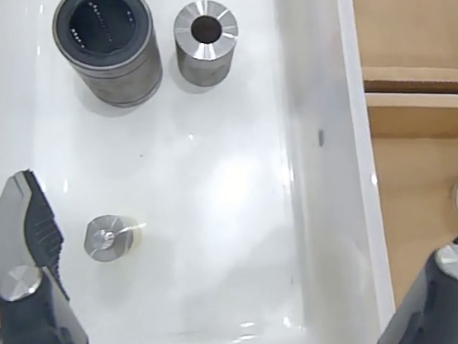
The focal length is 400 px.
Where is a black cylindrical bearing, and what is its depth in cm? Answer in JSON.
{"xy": [102, 26], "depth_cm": 23.7}
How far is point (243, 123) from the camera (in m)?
0.279
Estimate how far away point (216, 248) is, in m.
0.263
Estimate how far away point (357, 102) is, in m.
0.188
